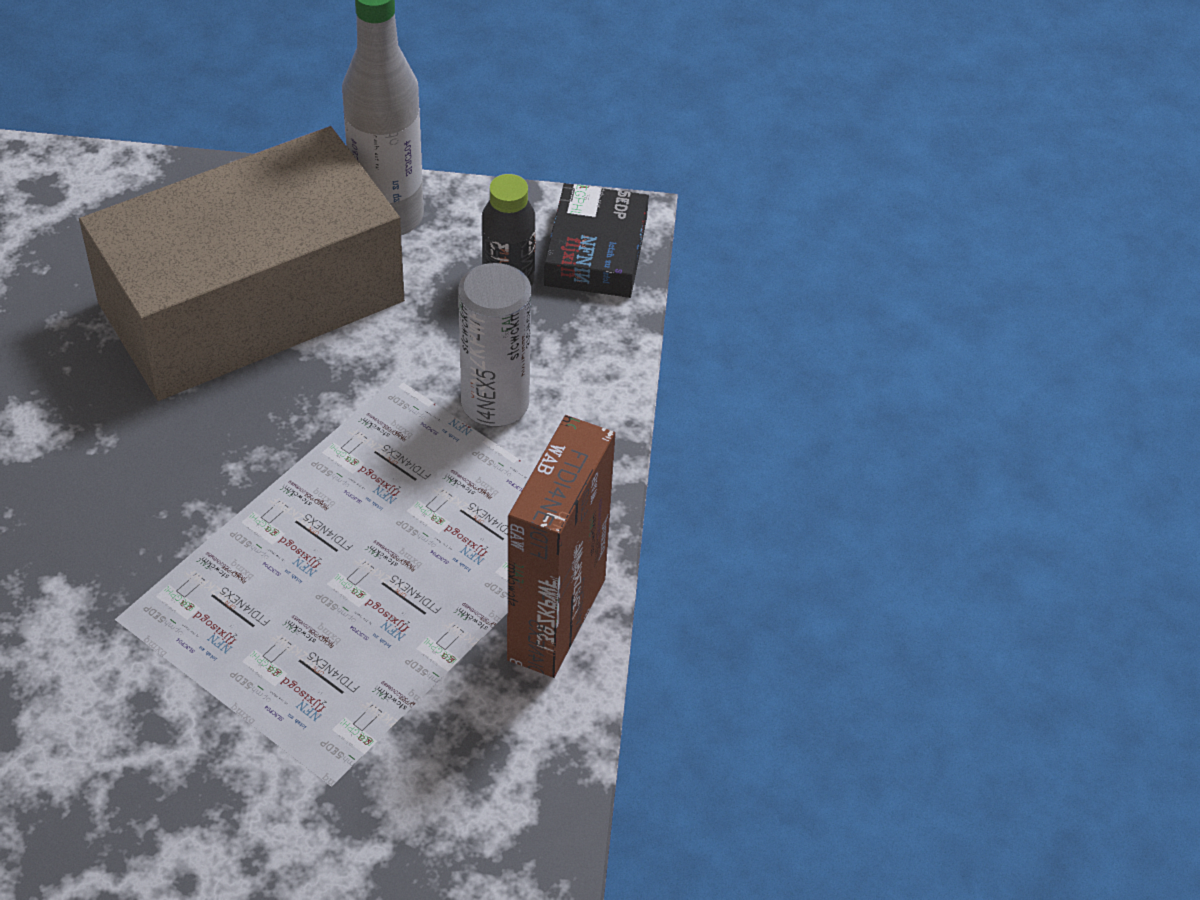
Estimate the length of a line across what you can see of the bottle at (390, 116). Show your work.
Real size: about 5.9 cm
Edges: (344, 119), (419, 115)
Apparent size = sqrt((419 - 344)^2 + (119 - 115)^2) = 75 px
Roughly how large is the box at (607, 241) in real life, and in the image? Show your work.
Real size: about 7.4 cm
Edges: (551, 233), (640, 246)
Apparent size = sqrt((640 - 551)^2 + (246 - 233)^2) = 90 px
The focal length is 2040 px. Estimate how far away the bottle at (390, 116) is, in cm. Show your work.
Depth = focal length * real size / apparent size = 2040 * 5.9 / 75 = 160.5 cm
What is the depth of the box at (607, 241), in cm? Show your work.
Depth = focal length * real size / apparent size = 2040 * 7.4 / 90 = 167.7 cm
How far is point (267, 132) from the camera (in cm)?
302.1
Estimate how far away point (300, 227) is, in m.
1.563
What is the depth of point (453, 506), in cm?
152.2
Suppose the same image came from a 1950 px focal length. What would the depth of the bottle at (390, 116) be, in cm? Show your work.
Depth = focal length * real size / apparent size = 1950 * 5.9 / 75 = 153.4 cm
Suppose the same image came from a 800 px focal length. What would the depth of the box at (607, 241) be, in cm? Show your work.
Depth = focal length * real size / apparent size = 800 * 7.4 / 90 = 65.8 cm
